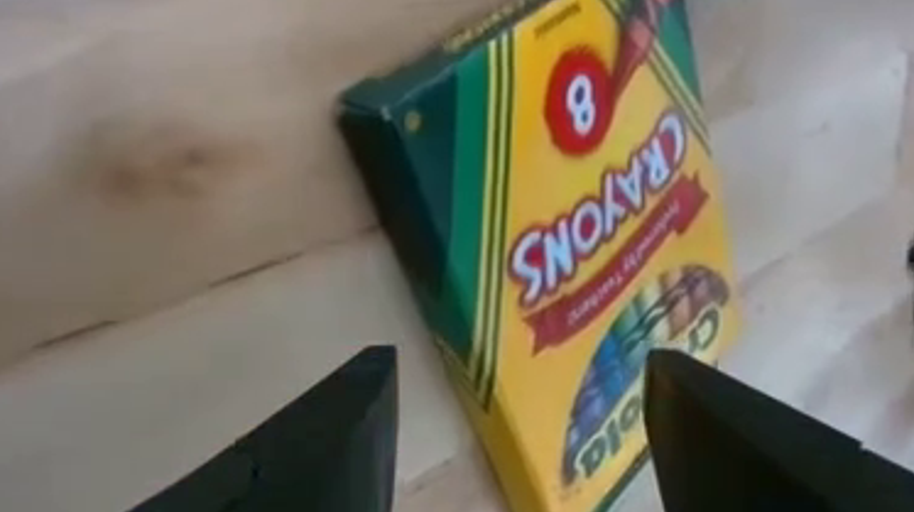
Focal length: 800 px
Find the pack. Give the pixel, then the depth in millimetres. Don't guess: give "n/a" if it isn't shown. (x=579, y=258), 136 mm
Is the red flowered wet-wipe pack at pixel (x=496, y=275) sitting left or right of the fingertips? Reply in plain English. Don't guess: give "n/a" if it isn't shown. n/a
